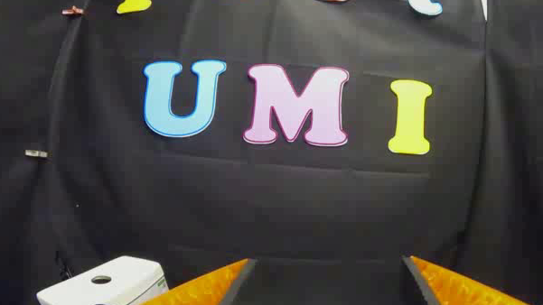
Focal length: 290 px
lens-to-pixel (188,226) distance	1016mm.
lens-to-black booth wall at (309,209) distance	967mm.
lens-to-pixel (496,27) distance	811mm.
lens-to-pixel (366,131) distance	947mm.
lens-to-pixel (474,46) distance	894mm.
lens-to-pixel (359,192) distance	949mm.
